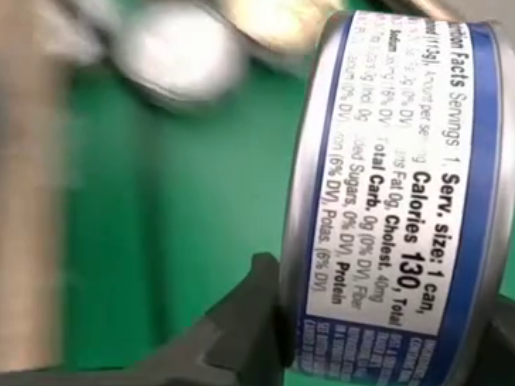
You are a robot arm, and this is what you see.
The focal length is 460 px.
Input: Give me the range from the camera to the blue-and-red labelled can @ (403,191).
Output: That's 2.8 in.
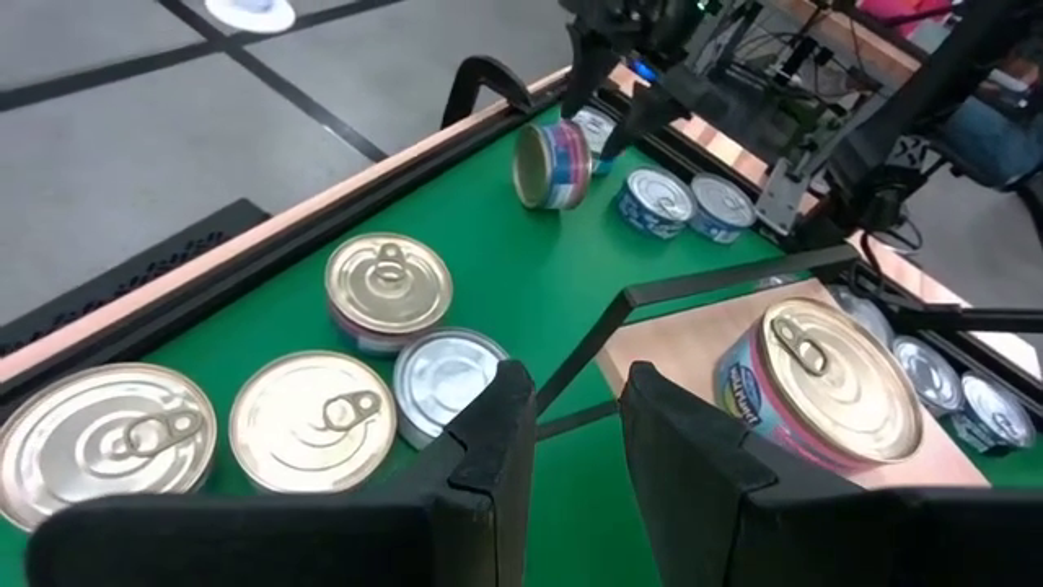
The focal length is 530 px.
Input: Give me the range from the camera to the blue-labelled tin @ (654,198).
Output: That's 22.9 in.
